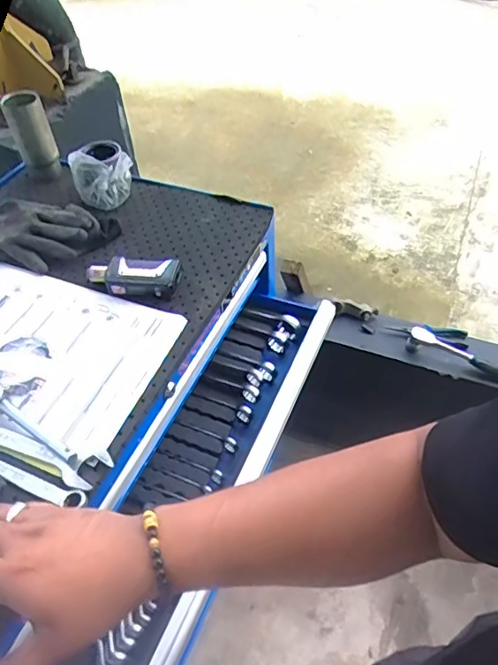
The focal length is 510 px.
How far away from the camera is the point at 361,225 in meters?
2.288

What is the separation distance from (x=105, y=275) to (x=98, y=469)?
0.885 ft

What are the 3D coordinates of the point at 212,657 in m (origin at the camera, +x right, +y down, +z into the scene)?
(-0.087, 0.767, 1.214)

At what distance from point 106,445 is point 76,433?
0.037 meters

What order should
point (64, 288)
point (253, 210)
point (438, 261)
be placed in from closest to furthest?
1. point (64, 288)
2. point (253, 210)
3. point (438, 261)

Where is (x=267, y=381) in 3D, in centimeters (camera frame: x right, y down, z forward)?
(2.8, 7.5, 78.4)

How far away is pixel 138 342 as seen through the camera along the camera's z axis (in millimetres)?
619

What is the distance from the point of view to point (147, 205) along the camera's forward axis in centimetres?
82.2

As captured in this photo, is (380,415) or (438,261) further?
(438,261)

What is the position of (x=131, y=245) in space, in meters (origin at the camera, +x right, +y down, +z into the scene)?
(-0.174, -0.128, 0.756)

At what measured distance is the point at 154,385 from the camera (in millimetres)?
583

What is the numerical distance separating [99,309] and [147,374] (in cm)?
13.4

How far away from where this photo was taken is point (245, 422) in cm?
73.4

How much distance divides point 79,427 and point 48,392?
2.60 inches

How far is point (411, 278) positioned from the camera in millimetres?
1939

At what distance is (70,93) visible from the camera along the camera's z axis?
108.2 centimetres

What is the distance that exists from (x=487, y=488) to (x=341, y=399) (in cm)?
101.1

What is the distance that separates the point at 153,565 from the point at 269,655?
3.531ft

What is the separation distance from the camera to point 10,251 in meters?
0.726

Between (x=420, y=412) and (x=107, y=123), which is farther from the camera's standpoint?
(x=420, y=412)

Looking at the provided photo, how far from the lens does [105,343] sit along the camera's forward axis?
622 mm

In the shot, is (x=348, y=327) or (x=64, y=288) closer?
(x=64, y=288)

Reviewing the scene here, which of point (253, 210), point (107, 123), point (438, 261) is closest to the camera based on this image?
point (253, 210)
